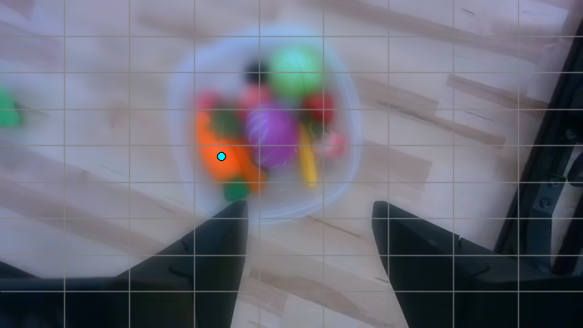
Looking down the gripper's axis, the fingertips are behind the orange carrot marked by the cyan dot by 16 cm.
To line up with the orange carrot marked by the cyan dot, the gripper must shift left.
